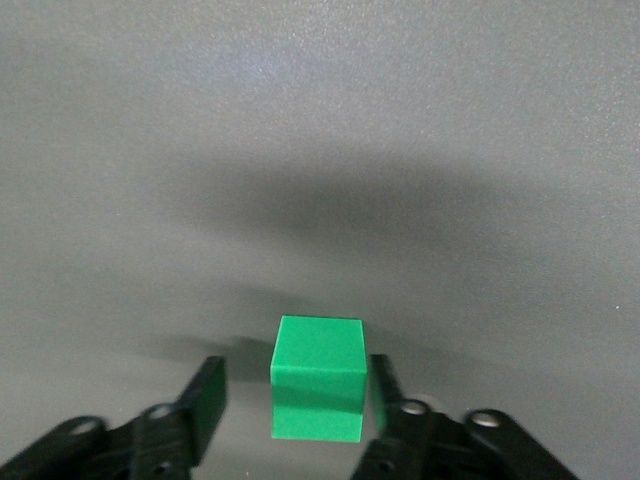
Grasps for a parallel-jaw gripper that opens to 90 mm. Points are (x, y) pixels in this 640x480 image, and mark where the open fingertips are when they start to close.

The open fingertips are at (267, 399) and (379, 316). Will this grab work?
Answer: Yes

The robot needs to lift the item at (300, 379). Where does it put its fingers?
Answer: [[254, 358], [385, 366]]

